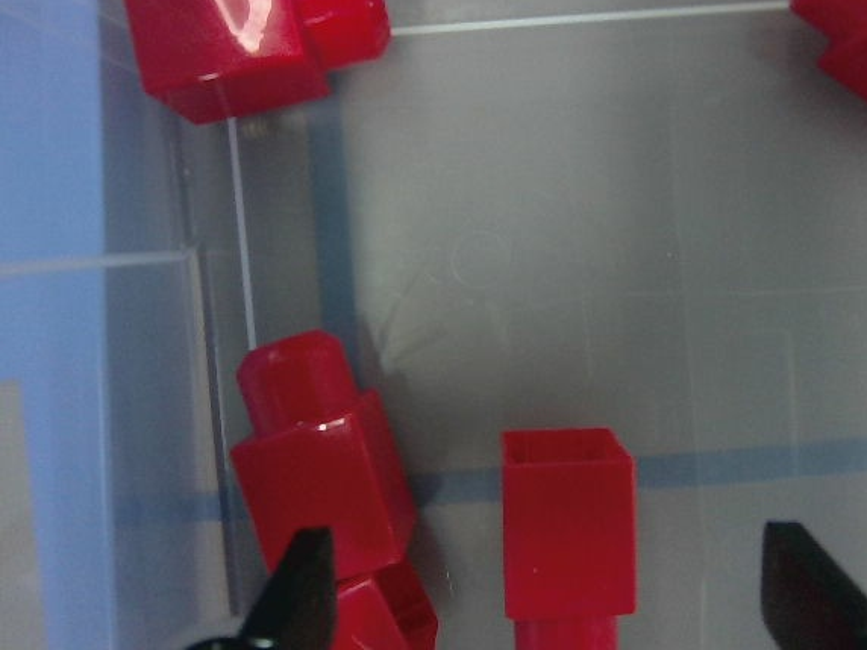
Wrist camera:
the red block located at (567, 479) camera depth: 165 millimeters
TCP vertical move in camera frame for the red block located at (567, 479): up
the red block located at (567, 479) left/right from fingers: right by 6 millimeters
